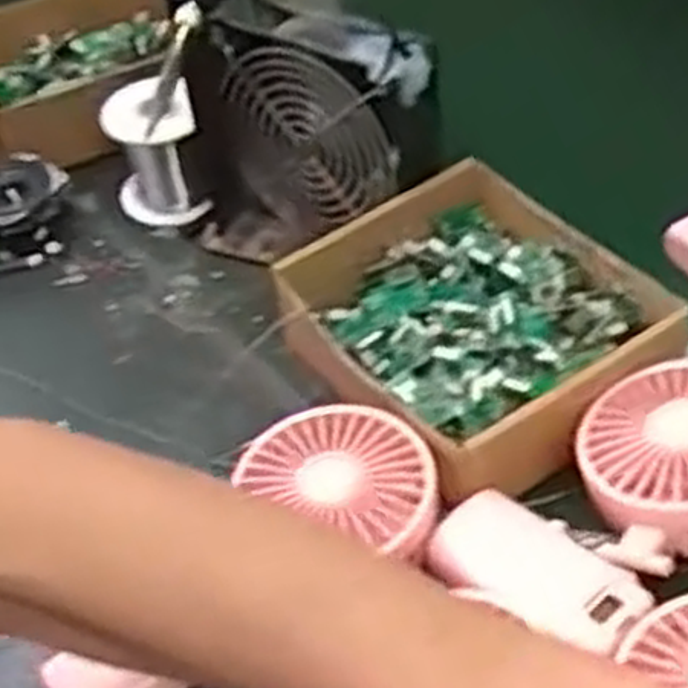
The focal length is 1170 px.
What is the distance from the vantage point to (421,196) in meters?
0.62

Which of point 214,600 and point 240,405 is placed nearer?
point 214,600

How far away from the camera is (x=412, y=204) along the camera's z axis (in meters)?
0.62

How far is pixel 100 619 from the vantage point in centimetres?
33.9

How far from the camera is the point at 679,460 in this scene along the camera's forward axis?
0.48 meters

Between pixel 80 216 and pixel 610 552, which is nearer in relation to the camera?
pixel 610 552

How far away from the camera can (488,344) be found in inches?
22.06

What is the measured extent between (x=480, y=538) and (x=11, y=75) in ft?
1.60

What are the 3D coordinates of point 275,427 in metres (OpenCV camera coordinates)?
(-0.031, 0.038, 0.530)

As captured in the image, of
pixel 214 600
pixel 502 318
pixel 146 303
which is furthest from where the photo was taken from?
pixel 146 303

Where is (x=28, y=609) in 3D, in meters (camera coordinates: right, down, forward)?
(-0.094, 0.079, 0.347)

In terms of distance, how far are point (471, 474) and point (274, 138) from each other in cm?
24.4

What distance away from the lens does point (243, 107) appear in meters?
0.65

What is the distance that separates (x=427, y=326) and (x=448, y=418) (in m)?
0.06

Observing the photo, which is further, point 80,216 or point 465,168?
point 80,216

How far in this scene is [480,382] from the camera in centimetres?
54.6

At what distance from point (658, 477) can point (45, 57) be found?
21.39 inches

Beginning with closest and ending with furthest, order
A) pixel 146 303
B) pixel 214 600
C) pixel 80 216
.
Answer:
pixel 214 600 → pixel 146 303 → pixel 80 216

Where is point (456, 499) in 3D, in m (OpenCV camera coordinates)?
(0.050, 0.068, 0.509)

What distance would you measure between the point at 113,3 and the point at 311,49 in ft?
0.88

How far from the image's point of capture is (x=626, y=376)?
0.52 m

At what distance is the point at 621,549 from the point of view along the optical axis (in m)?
0.48

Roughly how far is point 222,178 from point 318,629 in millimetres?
398
